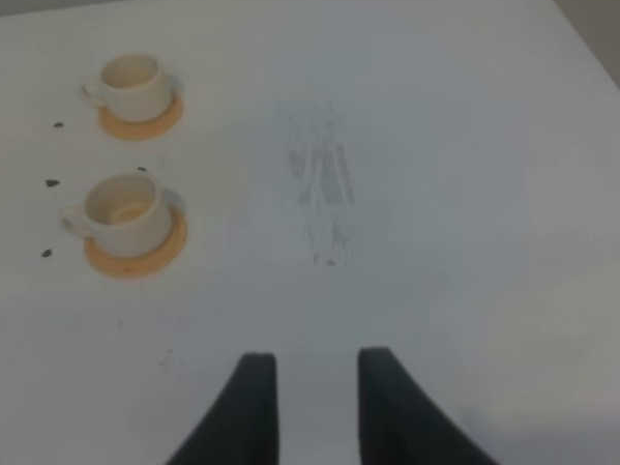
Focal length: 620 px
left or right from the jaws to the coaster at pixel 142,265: left
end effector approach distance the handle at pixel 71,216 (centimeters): 29.7
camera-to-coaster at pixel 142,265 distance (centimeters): 42.1
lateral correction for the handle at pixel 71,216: left
